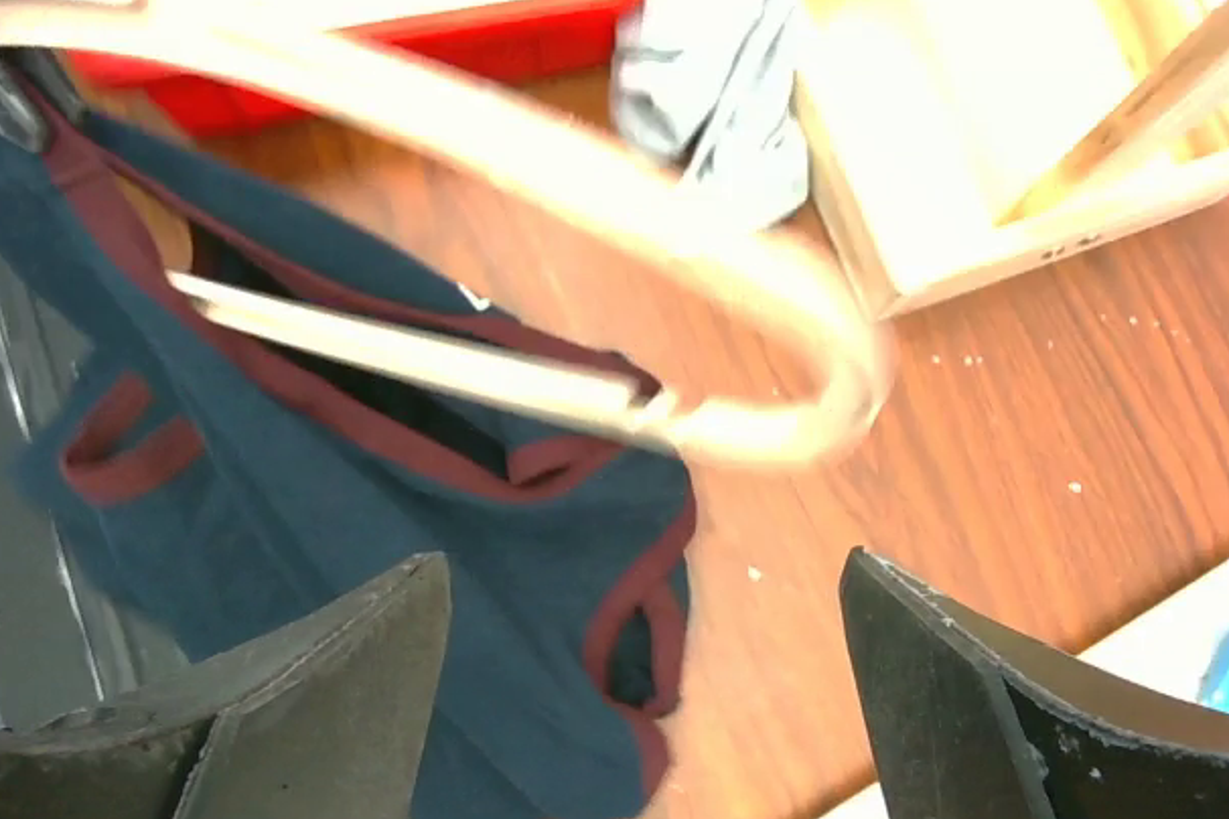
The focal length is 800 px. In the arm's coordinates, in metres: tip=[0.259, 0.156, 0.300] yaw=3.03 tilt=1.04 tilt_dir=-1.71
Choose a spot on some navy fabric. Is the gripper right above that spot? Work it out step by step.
Navy fabric: at (226, 479)
Where the gripper would land: (631, 588)
Gap right in the picture ≈ -0.177 m
Gap up in the picture ≈ 0.046 m
Picture right, in the arm's axes = (cos(yaw), sin(yaw)) = (cos(3.03), sin(3.03)) = (-0.994, 0.111)
Picture up, in the arm's axes = (-sin(yaw), cos(yaw)) = (-0.111, -0.994)
Move = gap right × picture right + gap up × picture up = -0.177 × (-0.994, 0.111) + 0.046 × (-0.111, -0.994) = (0.171, -0.065) m
Target = tip + move = (0.259, 0.156) + (0.171, -0.065) = (0.430, 0.091) m
Distance to move = √(0.171² + (-0.065)²) = 0.183 m
Lined up (within 0.02 m)? 0.183 ≥ 0.02, so no
